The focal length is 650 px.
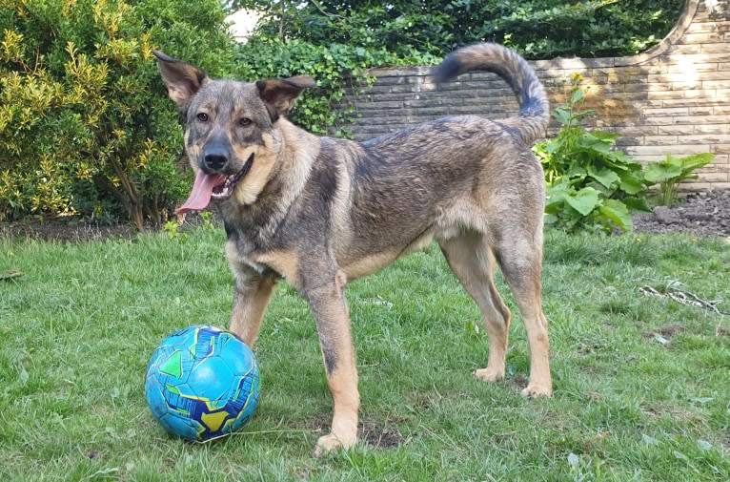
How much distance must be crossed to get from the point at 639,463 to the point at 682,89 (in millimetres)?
9124

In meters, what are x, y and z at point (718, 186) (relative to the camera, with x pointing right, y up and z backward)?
(5.76, 0.89, -10.61)

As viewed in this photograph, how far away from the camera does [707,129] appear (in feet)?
34.8

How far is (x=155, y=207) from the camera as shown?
856cm

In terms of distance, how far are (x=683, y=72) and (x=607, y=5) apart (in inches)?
97.1

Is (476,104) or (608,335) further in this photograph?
(476,104)

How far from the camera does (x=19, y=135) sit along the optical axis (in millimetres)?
6930

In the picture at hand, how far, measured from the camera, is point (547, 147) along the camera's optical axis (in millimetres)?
9562

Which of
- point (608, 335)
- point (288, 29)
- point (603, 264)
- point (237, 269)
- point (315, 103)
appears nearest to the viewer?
point (237, 269)

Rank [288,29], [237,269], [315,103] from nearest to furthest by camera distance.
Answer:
[237,269] < [315,103] < [288,29]

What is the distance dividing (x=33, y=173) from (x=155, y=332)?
3.34 m

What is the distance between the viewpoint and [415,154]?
4289mm

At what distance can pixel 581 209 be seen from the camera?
27.7 feet

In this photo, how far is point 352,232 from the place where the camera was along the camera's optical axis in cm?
401

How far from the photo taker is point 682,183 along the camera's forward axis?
10609mm

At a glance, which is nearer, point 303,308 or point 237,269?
point 237,269

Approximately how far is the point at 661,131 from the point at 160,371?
32.3 feet

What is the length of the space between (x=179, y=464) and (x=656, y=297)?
15.3 ft

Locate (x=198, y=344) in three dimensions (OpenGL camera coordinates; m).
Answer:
(-0.85, -0.53, -3.33)

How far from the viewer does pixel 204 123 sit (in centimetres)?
365

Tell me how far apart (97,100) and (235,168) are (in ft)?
14.8

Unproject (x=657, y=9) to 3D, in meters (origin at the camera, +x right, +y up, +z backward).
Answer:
(5.60, 4.44, -12.47)
